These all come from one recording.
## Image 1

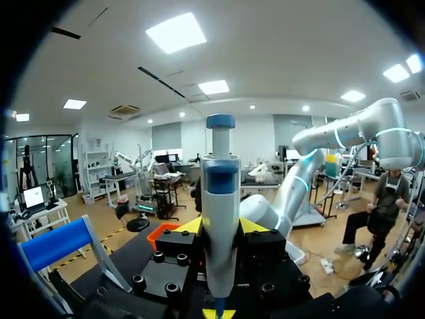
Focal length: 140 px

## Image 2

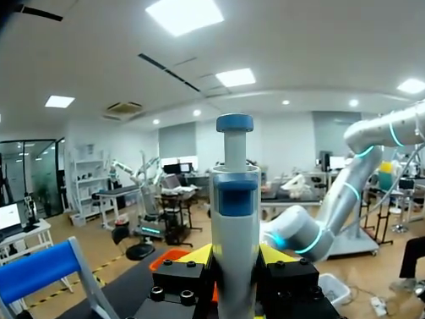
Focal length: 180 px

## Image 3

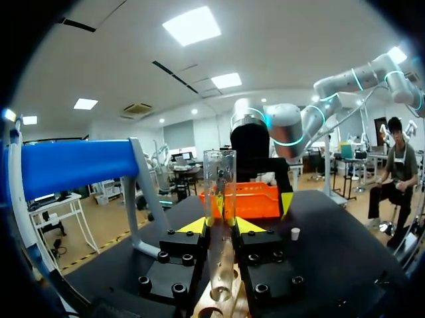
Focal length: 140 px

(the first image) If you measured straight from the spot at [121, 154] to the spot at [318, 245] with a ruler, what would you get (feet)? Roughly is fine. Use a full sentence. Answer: The direct distance between the spot at [121, 154] and the spot at [318, 245] works out to 12 ft.
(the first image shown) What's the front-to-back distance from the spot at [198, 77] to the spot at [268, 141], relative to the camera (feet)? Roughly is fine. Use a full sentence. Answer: The distance from the camera to the spot at [268, 141] exceeds that to the spot at [198, 77] by 9 ft.
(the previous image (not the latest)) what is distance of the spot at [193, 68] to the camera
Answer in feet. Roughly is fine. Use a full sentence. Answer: The spot at [193, 68] appears at a camera distance of 8 ft.
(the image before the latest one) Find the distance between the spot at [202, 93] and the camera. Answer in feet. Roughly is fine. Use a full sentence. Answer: The spot at [202, 93] is at a depth of 12 ft.
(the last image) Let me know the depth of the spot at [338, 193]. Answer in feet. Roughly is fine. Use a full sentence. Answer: Along the camera's viewing axis, the spot at [338, 193] is 6 ft out.
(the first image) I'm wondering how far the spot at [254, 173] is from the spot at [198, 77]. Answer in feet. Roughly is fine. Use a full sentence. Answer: The spot at [254, 173] lies at a distance from the spot at [198, 77] of about 7 ft.
